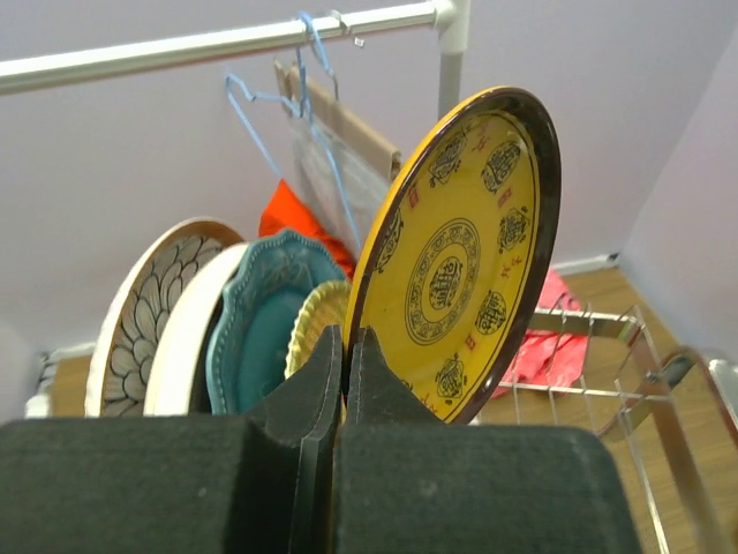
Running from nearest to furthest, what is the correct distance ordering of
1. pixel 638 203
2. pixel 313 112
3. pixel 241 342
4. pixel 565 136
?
pixel 241 342 < pixel 313 112 < pixel 565 136 < pixel 638 203

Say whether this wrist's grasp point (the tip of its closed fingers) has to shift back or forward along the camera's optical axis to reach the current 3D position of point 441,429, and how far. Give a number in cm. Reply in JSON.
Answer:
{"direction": "back", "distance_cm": 11.6}

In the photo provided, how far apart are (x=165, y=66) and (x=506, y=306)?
11.29 inches

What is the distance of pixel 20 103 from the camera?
53.6 centimetres

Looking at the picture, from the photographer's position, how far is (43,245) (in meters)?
0.674

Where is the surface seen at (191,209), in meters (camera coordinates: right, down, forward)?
(-0.276, -0.112, 0.689)

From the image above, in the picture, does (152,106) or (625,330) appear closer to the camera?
(625,330)

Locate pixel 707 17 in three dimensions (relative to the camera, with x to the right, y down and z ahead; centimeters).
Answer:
(49.1, -38.7, 65.5)

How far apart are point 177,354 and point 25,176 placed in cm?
57.6

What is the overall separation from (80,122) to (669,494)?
0.940 metres

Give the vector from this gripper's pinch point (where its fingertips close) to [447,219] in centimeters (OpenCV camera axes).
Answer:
(3.7, -4.4, 3.6)

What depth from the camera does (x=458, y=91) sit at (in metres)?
0.431

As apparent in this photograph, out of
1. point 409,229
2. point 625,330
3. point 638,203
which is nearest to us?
point 409,229

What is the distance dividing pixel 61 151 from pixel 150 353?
47.2 centimetres

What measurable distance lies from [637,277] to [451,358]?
2.958 ft

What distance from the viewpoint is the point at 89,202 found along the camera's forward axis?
0.643m

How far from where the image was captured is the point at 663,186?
85.8 cm

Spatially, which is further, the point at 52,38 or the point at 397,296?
the point at 52,38

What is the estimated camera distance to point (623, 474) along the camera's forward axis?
2.142ft

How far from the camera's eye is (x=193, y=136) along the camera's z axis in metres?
0.610

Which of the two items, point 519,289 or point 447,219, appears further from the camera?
point 519,289

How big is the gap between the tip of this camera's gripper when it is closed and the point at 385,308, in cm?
2.5

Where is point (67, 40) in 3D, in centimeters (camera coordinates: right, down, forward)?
(-34.4, -27.2, 50.4)

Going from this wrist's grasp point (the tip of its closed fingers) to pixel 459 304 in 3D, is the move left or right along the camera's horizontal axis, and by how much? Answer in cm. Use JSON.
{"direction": "right", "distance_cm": 4.7}

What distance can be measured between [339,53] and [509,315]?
18.93 inches

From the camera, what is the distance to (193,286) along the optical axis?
0.724ft

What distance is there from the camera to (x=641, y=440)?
691mm
